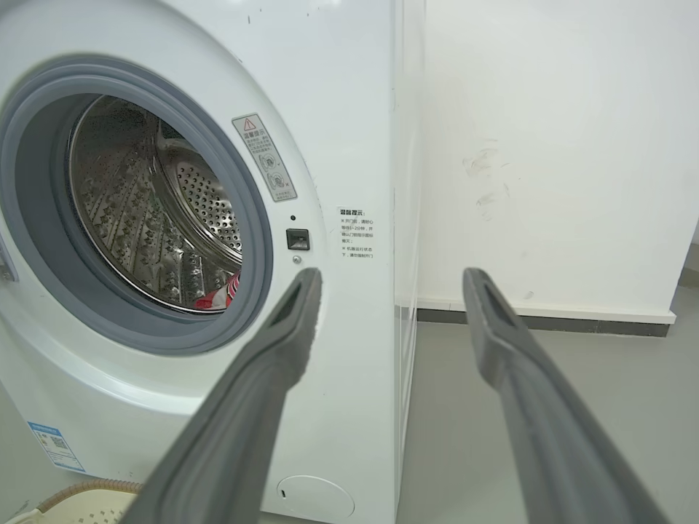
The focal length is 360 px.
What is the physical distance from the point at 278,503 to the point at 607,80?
1.030m

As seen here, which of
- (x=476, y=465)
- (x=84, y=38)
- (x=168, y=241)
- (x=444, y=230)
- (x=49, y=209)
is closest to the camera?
(x=84, y=38)

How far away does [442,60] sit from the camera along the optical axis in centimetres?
78.5

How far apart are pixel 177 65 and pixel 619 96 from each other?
2.834ft

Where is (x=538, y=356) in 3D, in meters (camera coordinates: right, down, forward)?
(0.042, 0.021, 0.075)

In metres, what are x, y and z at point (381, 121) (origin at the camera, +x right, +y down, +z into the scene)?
(0.026, -0.113, 0.284)

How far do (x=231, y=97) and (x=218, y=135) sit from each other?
1.51 inches

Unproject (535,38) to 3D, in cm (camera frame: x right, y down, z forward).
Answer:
(40.0, -48.4, 72.0)

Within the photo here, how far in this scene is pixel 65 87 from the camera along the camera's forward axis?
0.359 meters

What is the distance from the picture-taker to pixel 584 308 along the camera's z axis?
90.3cm

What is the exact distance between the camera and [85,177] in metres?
0.554

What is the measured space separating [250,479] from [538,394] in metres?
0.057

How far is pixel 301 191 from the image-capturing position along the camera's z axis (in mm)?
344

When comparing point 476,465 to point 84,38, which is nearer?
point 84,38

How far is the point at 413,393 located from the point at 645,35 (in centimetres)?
91.8

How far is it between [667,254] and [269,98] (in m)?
1.002

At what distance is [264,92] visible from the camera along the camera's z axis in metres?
0.298

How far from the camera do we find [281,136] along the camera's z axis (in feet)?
1.070

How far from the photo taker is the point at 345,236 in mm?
332

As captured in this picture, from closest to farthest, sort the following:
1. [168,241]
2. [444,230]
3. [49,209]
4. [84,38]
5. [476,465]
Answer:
[84,38]
[49,209]
[476,465]
[168,241]
[444,230]

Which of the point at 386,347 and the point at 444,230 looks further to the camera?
the point at 444,230

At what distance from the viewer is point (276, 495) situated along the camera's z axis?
53.5cm

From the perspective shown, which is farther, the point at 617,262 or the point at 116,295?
the point at 617,262
